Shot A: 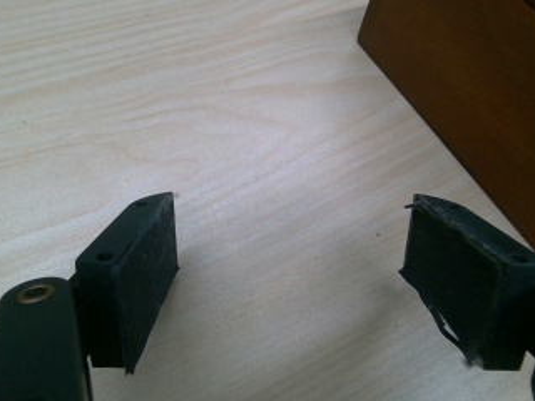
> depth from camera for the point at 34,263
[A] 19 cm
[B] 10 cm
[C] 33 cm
B
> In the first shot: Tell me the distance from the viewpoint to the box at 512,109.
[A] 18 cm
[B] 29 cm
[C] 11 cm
C
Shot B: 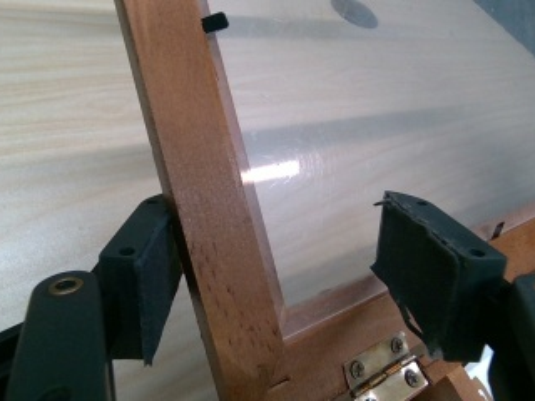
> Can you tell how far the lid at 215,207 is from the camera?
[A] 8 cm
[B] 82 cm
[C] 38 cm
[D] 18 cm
A
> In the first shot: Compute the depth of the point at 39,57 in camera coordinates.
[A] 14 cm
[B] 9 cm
A
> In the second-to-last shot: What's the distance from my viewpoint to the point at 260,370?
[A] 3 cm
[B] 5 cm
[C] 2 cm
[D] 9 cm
D
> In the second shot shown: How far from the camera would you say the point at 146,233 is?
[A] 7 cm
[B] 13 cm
A
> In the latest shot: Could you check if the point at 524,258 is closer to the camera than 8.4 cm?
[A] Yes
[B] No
B
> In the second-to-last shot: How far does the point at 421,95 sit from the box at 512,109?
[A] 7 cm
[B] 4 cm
B
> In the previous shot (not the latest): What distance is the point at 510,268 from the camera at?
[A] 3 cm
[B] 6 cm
B
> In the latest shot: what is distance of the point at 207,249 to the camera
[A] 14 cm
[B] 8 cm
B
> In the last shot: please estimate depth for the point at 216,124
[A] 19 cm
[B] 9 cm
B
